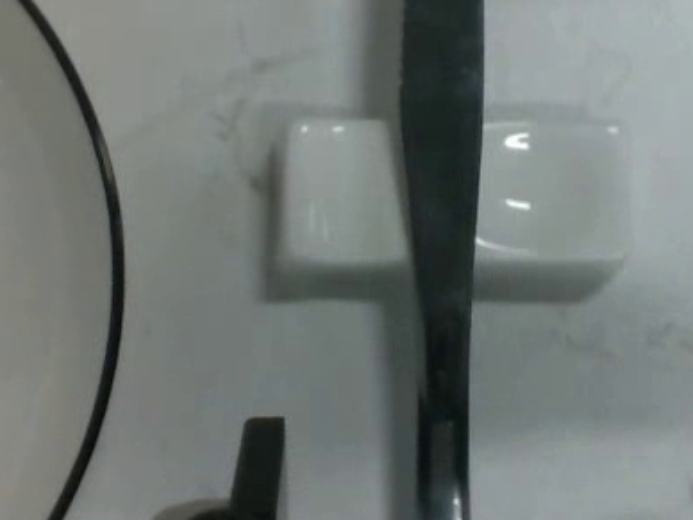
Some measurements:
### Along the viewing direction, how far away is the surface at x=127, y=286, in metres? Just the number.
0.23

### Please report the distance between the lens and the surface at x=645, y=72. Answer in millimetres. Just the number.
240

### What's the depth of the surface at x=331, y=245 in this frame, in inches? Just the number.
9

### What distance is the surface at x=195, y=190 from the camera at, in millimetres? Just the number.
232

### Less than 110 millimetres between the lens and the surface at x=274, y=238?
No

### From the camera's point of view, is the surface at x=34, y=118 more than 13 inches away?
No

